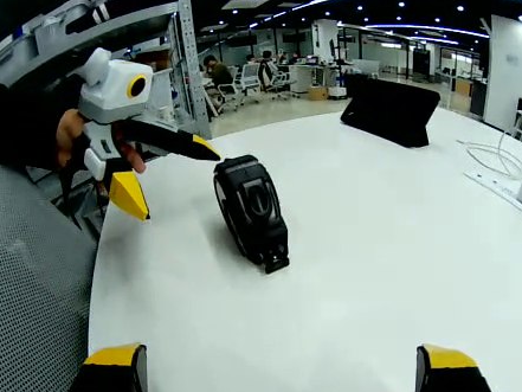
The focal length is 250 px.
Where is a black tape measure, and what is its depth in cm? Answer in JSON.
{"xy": [246, 194], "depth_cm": 20.8}
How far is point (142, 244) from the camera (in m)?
0.279
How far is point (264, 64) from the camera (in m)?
4.438
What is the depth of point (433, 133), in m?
0.519
